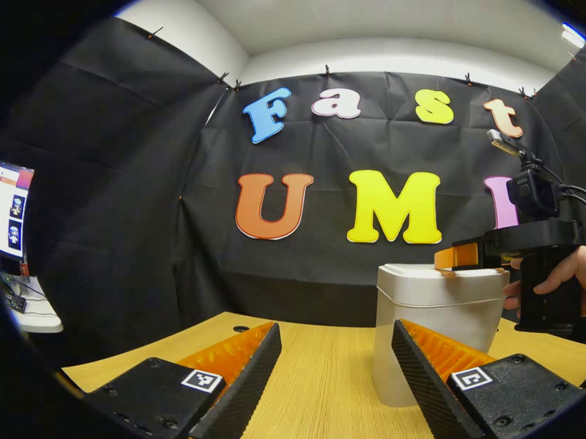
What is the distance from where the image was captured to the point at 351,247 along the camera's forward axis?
73.2cm

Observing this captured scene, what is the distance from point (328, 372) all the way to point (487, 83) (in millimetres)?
1637

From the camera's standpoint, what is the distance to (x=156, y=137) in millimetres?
731

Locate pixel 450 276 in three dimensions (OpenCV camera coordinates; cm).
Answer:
(18.3, 7.6, 21.6)

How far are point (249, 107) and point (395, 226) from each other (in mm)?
911

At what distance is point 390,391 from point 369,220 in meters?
0.603

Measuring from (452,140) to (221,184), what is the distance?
0.953 m

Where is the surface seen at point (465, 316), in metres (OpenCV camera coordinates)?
(0.211, 0.141, 0.202)

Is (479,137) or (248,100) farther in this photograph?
(248,100)

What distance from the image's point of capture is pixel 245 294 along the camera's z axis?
780 millimetres

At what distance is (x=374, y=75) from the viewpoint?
86.5 centimetres

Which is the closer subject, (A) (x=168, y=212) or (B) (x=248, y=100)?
(A) (x=168, y=212)

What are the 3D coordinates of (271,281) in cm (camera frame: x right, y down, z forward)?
(-8.0, 24.1, 76.2)

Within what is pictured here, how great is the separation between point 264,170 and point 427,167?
24.67 inches

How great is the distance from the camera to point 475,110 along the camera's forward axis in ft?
2.249

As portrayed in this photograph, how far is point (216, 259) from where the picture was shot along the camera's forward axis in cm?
82.7

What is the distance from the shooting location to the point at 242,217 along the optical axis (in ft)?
2.788

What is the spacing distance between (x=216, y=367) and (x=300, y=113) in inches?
40.75

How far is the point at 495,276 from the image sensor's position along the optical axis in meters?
0.199

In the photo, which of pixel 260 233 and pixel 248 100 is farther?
pixel 248 100

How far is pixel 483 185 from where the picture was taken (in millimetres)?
634
